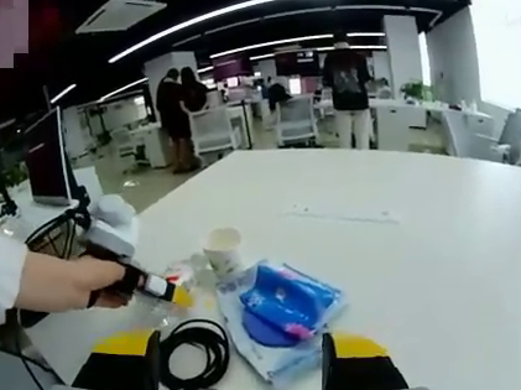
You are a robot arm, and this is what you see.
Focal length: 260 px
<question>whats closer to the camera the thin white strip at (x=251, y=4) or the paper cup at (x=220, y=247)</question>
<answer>paper cup</answer>
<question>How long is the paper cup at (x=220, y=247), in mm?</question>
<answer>86</answer>
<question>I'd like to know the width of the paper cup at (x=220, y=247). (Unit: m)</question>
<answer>0.054</answer>
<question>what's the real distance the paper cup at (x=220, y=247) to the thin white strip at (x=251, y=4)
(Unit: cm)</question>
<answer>451.2</answer>
